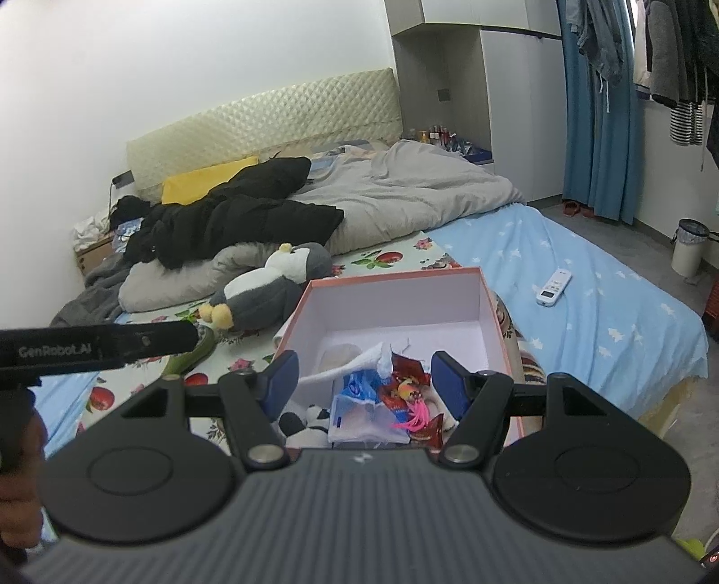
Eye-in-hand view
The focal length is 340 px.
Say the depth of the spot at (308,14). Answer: It's 1.648 metres away.
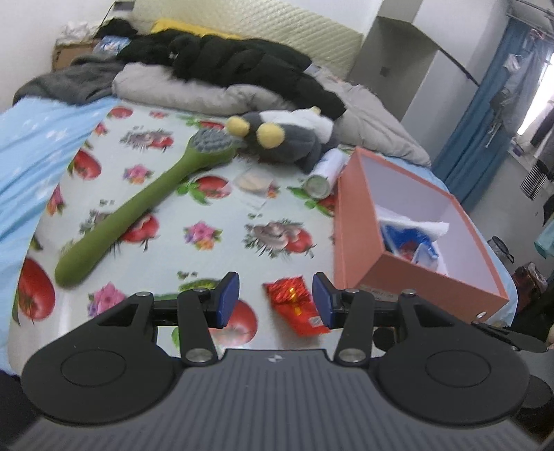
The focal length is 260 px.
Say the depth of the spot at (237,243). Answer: It's 0.393 metres away.
